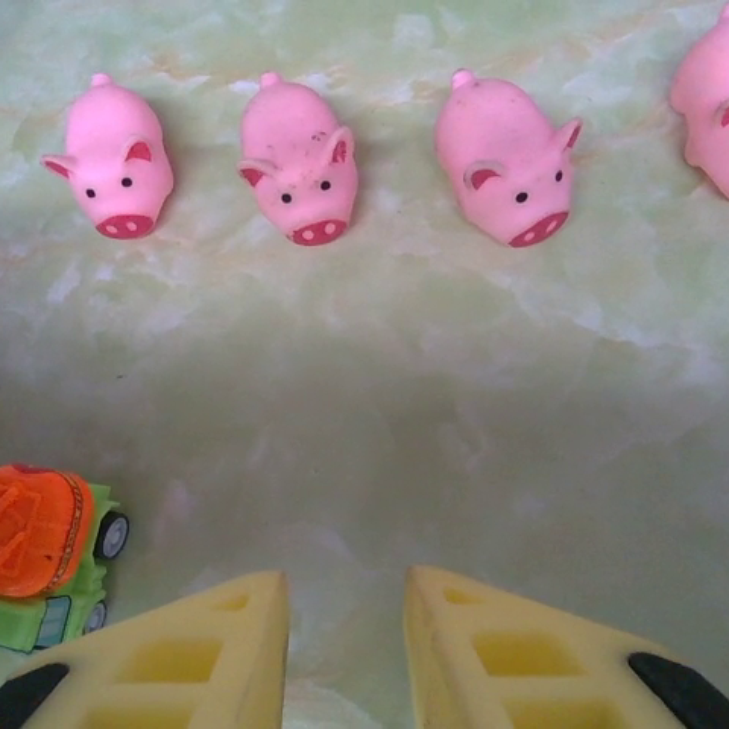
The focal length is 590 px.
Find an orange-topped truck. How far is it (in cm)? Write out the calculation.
Pixel: (43, 530)
Opposite edges: (15, 650), (59, 471)
Apparent span = √((59 - 15)² + (650 - 471)²) = 184 px
True span ≈ 4.2 cm
Distance from the camera = focal length · true span / apparent span = 590 · 4.2 / 184 = 13.5 cm
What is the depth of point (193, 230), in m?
0.191
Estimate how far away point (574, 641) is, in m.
0.066
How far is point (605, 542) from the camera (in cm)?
14.5
